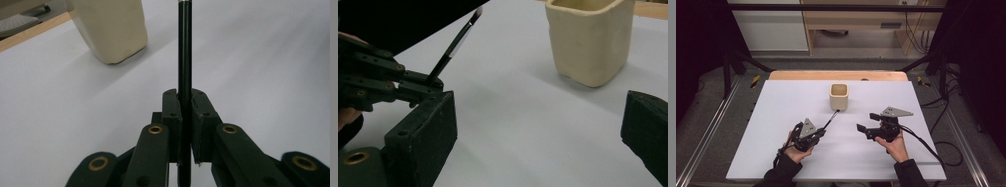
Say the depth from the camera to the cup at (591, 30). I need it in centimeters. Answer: ~21.0 cm
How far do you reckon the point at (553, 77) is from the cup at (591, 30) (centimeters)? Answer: ~11.1 cm
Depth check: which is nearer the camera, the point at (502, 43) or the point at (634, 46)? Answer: The point at (634, 46)
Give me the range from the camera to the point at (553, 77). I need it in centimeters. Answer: ~31.2 cm
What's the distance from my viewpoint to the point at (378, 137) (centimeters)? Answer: ~33.2 cm
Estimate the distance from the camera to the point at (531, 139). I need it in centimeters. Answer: ~25.0 cm
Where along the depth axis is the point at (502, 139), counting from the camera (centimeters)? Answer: ~26.3 cm
